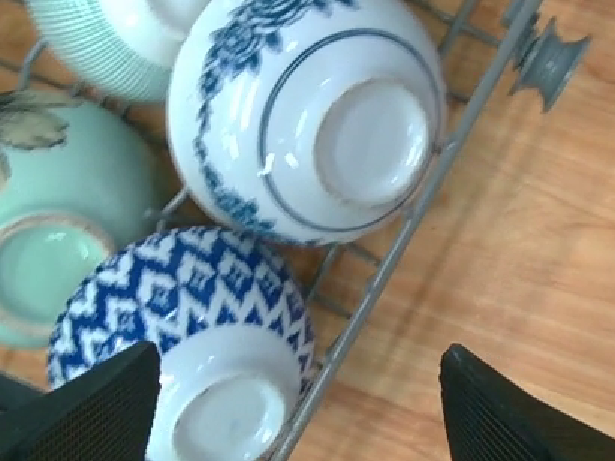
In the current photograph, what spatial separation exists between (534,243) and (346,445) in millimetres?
136

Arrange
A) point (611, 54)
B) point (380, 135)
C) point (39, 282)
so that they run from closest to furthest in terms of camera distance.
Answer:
point (380, 135) < point (39, 282) < point (611, 54)

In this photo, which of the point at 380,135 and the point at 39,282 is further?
the point at 39,282

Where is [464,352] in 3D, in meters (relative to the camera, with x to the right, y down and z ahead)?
(0.035, 0.027, 0.139)

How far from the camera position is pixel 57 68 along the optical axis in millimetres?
346

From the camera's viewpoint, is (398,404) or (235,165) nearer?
(235,165)

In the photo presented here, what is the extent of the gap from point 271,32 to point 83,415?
0.514ft

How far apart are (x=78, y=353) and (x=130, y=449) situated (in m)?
0.125

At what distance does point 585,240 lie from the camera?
0.295 metres

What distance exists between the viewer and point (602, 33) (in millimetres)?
294

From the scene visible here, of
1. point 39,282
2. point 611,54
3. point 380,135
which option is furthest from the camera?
point 611,54

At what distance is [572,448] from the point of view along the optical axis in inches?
3.26

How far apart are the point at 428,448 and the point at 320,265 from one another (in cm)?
10.5

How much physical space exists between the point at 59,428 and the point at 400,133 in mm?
169

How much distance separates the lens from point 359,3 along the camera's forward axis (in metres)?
0.231

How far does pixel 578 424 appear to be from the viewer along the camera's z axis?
9.4 centimetres

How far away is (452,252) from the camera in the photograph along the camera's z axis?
30.7cm

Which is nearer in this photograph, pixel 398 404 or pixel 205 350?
pixel 205 350

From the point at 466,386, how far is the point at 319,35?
0.471ft

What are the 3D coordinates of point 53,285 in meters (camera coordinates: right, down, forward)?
(-0.099, 0.022, 0.252)

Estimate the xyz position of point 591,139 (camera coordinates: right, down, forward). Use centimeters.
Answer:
(13.1, -4.1, 29.5)

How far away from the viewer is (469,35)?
30.4 cm

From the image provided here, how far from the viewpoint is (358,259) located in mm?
316
